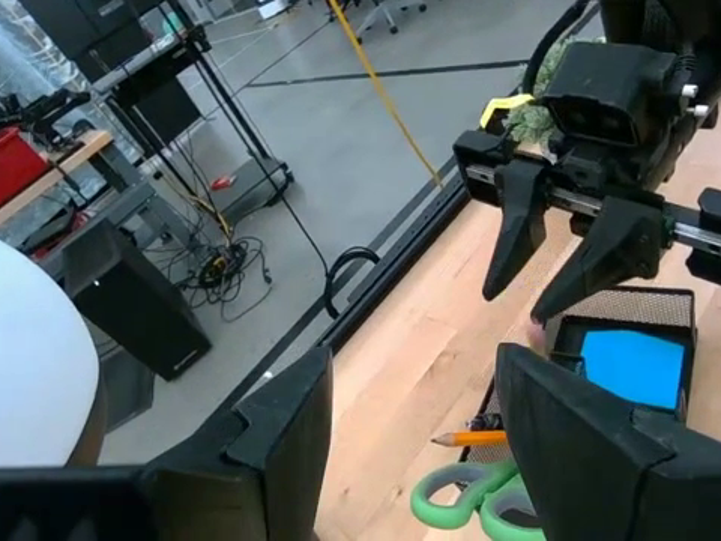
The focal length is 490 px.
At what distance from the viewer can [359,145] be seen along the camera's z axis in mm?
3077

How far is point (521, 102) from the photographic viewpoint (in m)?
0.566

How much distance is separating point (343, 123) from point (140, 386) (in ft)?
7.129

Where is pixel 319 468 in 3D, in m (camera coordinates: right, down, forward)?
(-0.008, 0.037, 0.090)

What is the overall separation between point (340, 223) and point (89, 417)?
7.565ft

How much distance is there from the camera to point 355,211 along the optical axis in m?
2.525

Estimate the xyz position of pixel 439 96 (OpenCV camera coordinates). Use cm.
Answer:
(49.9, -109.6, 307.5)

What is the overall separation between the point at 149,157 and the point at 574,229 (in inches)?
102.26

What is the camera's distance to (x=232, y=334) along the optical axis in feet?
7.326

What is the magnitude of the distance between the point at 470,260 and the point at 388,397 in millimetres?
191

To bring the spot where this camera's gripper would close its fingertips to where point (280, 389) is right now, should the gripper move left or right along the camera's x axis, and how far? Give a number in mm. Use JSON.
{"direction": "left", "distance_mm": 25}

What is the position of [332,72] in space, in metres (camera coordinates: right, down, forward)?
(-0.250, -1.786, 4.412)

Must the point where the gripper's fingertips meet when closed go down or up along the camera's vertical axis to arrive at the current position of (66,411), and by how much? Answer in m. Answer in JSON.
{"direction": "down", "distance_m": 0.042}

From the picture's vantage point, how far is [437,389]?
45.9 cm

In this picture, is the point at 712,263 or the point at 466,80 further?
the point at 466,80

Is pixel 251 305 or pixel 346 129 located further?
pixel 346 129

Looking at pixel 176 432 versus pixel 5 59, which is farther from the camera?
pixel 5 59

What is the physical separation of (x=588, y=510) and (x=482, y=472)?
8.40 inches

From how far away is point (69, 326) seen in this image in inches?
9.46

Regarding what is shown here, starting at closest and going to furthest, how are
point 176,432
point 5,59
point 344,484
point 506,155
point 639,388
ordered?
point 506,155 < point 639,388 < point 344,484 < point 176,432 < point 5,59

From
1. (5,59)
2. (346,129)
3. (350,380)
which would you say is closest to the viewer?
(350,380)

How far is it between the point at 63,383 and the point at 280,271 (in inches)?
87.97

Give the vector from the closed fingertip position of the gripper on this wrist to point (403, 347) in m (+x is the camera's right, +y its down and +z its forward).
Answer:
(0.034, 0.062, 0.407)

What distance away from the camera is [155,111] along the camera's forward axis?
99.71 inches

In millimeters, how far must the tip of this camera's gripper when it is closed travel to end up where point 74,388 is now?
185

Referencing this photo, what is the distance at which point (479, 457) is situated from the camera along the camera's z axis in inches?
11.40

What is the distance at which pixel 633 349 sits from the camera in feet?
1.282
